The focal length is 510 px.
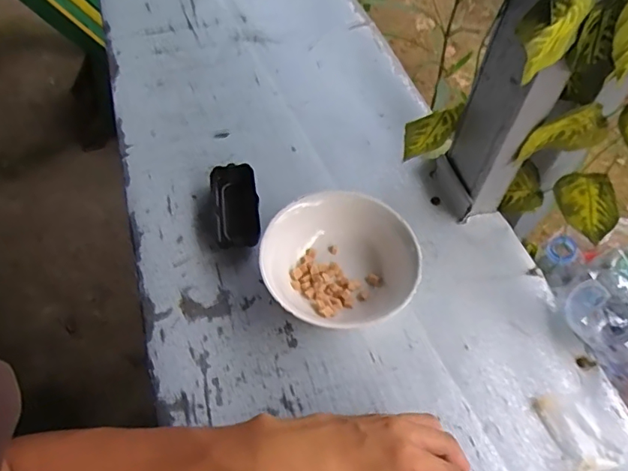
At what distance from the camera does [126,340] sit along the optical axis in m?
1.258

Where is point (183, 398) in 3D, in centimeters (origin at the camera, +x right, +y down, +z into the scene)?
(-12.2, 15.2, 46.5)

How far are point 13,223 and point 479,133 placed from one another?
1.334 meters

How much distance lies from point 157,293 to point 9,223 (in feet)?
3.676

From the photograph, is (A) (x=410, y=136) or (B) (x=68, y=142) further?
(B) (x=68, y=142)

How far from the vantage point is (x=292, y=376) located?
48.5cm

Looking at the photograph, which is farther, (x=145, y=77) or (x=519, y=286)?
(x=145, y=77)

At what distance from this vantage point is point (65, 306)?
1.272 metres

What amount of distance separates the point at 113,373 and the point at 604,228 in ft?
3.674

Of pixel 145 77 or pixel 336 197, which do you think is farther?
pixel 145 77

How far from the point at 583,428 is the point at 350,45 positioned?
589mm

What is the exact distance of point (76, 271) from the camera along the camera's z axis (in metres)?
1.296

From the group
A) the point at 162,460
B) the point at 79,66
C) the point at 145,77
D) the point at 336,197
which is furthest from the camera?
the point at 79,66

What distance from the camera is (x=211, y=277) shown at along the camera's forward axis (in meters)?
0.536

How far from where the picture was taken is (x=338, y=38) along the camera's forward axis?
79.7cm

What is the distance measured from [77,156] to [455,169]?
1.384 m

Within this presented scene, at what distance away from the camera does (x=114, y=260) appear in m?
1.314

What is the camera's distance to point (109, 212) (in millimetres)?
1466

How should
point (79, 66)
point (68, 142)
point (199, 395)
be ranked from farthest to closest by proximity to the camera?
1. point (79, 66)
2. point (68, 142)
3. point (199, 395)

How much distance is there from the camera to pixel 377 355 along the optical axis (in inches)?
19.60

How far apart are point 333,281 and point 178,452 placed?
0.223 m

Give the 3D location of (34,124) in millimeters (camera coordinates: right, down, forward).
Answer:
(-923, -366, 1624)

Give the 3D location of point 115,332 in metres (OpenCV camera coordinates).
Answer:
(-0.502, 0.246, 1.256)
